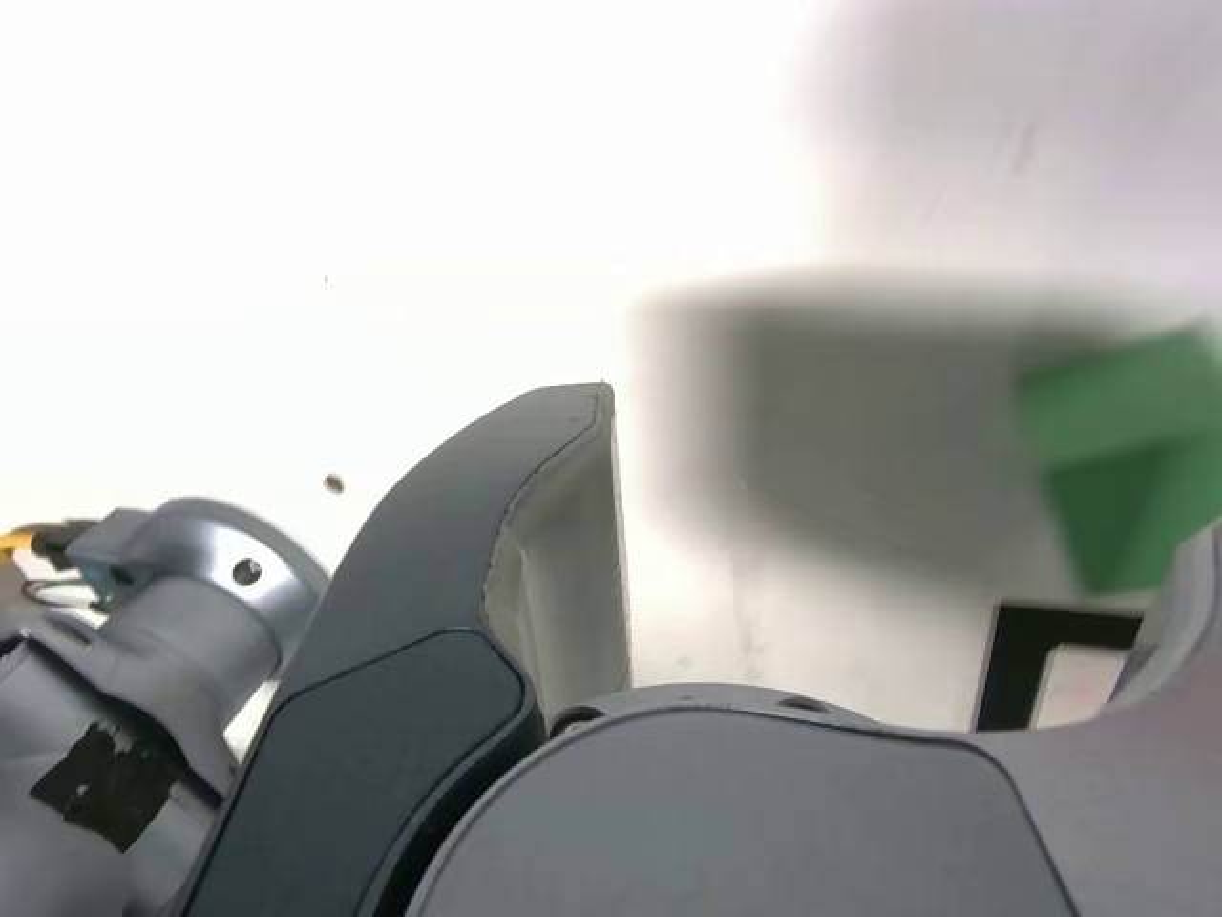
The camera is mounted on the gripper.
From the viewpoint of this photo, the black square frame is 23.1cm away.
